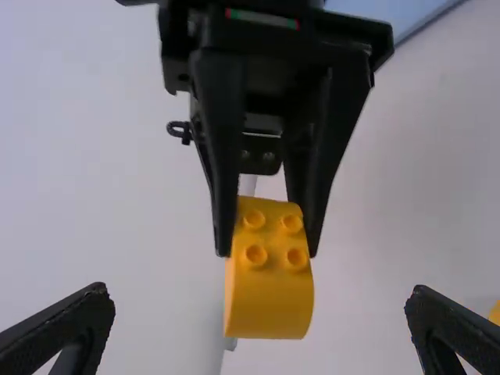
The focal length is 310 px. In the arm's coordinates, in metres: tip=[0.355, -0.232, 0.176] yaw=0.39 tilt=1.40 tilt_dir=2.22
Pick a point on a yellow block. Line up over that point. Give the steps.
Yellow block: pixel (269, 288)
Where the gripper would land: (309, 316)
Error right in the picture ~ -0.003 m
Error up in the picture ~ 0.008 m
Picture right, in the arm's axes = (cos(yaw), sin(yaw)) = (cos(0.39), sin(0.39)) = (0.925, 0.380)
Picture up, in the arm's axes = (-sin(yaw), cos(yaw)) = (-0.380, 0.925)
Move = error right * picture right + error up * picture up = -0.003 * (0.925, 0.380) + 0.008 * (-0.380, 0.925) = (-0.006, 0.006) m
Goal = tip + move = (0.355, -0.232) + (-0.006, 0.006) = (0.349, -0.226) m
Distance to move = sqrt((-0.006)**2 + 0.006**2) = 0.008 m
Lined up to begin with (within 0.02 m)? 0.008 < 0.02, so yes
